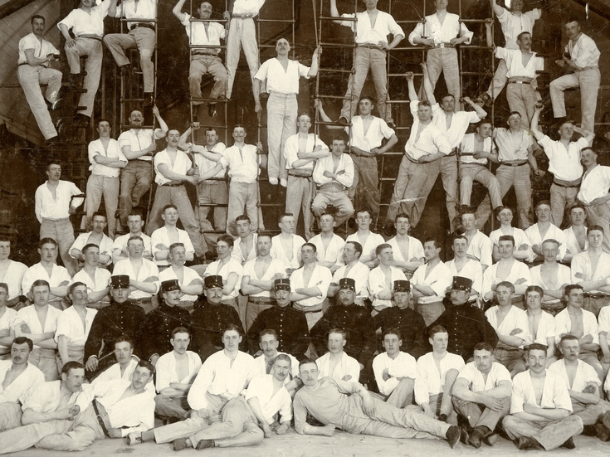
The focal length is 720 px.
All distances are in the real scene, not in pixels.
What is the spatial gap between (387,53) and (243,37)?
201 cm

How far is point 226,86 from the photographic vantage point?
32.3 feet

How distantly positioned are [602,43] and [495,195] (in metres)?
4.22

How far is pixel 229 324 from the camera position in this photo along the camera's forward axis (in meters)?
7.09

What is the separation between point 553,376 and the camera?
638 centimetres

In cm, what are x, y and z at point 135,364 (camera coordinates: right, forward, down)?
(-152, 643, 121)

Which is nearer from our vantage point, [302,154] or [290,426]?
[290,426]

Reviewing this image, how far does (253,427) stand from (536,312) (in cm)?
309

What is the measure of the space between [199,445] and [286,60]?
17.3ft

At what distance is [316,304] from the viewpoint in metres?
7.58

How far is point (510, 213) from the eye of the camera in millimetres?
8179

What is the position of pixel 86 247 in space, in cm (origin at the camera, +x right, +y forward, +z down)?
(-232, 757, 20)

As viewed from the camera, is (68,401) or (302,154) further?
(302,154)

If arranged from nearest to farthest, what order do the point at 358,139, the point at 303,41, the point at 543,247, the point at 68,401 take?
the point at 68,401 < the point at 543,247 < the point at 358,139 < the point at 303,41

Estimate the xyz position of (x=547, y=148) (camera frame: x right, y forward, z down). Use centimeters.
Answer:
(299, 891, -100)

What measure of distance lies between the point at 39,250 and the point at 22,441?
107 inches

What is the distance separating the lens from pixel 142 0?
1003cm

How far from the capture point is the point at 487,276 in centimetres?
783

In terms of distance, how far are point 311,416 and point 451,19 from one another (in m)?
5.83

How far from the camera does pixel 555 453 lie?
5.87 meters

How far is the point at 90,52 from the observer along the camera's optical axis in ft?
31.2

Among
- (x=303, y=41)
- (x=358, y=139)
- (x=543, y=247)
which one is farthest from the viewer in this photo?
(x=303, y=41)

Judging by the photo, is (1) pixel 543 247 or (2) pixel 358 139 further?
(2) pixel 358 139
